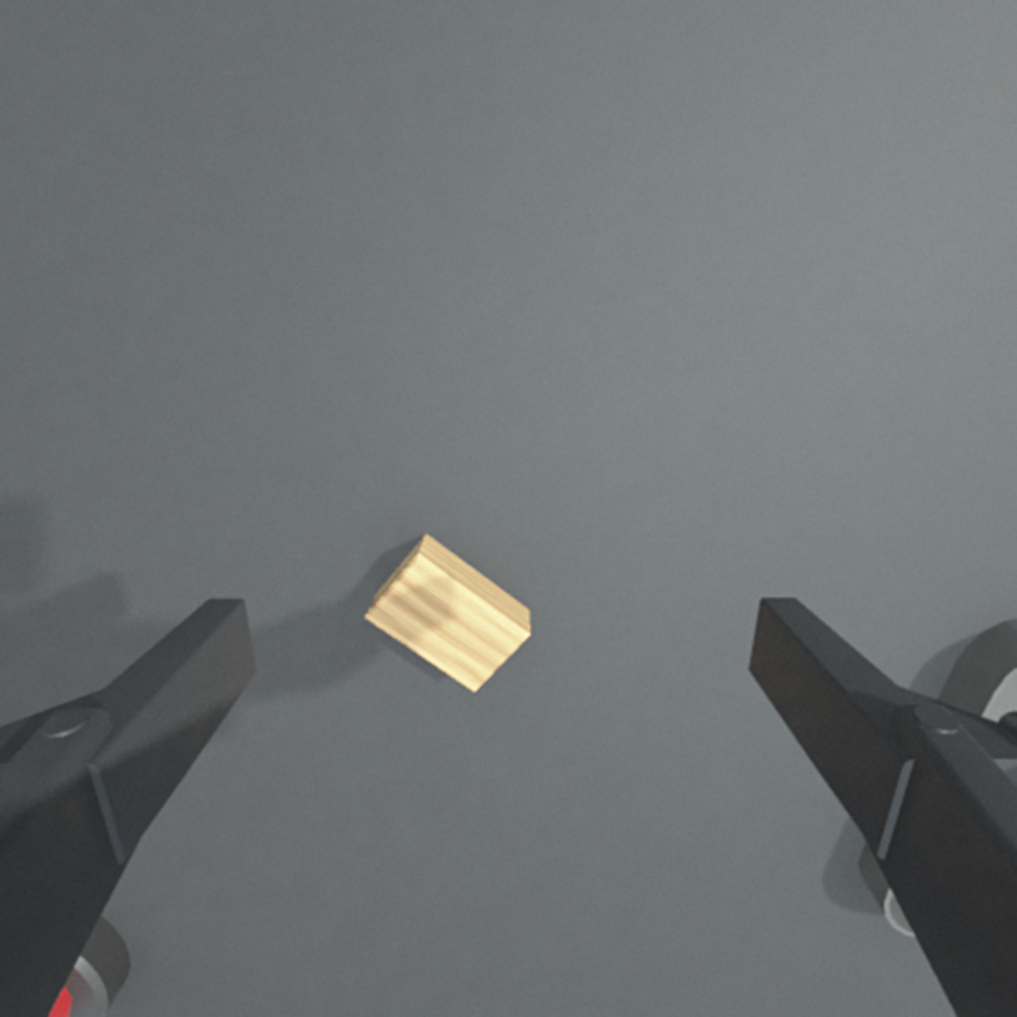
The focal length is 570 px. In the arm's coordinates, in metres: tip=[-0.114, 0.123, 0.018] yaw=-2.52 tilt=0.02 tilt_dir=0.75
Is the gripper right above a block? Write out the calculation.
Block: at (449, 614)
Going straight down, the gripper lands at: (509, 482)
Offset right in the image: about -0.021 m
Offset up in the image: about -0.043 m
Image right, in the arm's axes = (cos(yaw), sin(yaw)) = (cos(-2.52), sin(-2.52)) = (-0.813, -0.582)
Image up, in the arm's axes = (-sin(yaw), cos(yaw)) = (0.582, -0.813)
Move = offset right * image right + offset up * image up = -0.021 * (-0.813, -0.582) + (-0.043) * (0.582, -0.813) = (-0.008, 0.047) m
New position = tip + move = (-0.114, 0.123) + (-0.008, 0.047) = (-0.122, 0.170) m
Length of the move = sqrt((-0.008)^2 + 0.047^2) = 0.048 m
Lined up (within 0.02 m)? 0.048 >= 0.02, so no
